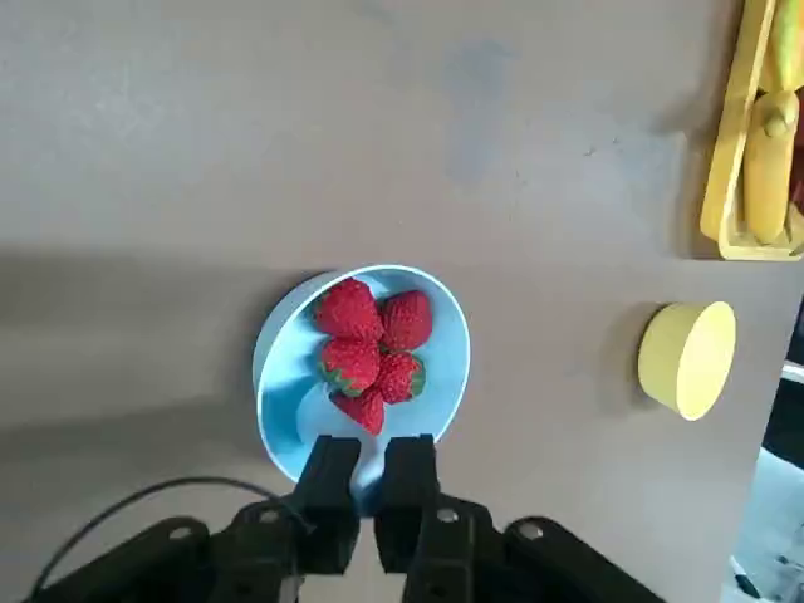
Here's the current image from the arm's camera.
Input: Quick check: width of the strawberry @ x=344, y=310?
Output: 3.0 centimeters.
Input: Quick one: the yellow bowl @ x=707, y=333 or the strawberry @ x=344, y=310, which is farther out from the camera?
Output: The yellow bowl.
